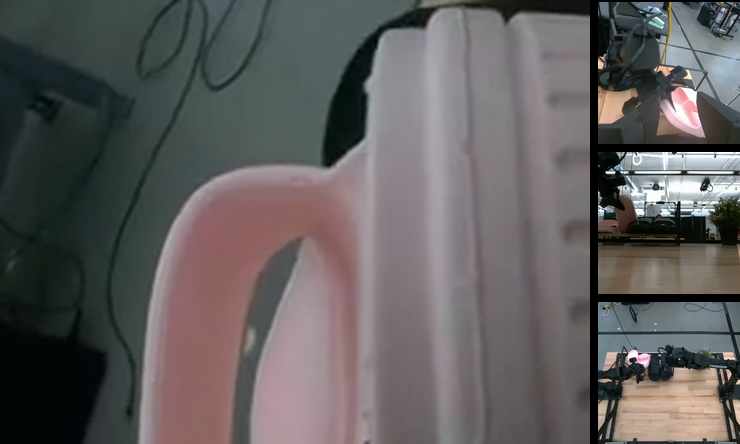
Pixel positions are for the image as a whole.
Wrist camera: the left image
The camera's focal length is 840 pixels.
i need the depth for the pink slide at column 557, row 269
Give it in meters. The pink slide at column 557, row 269 sits about 0.066 m away.
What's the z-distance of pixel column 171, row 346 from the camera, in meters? 0.185 m from the camera.
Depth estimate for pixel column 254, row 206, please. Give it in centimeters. It's about 18.4 cm away.
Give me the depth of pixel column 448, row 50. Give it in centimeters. Around 7.8 cm.
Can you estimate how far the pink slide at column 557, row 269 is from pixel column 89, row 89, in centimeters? I'd say 285.4 cm.
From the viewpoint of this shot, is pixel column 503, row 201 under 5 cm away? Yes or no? no
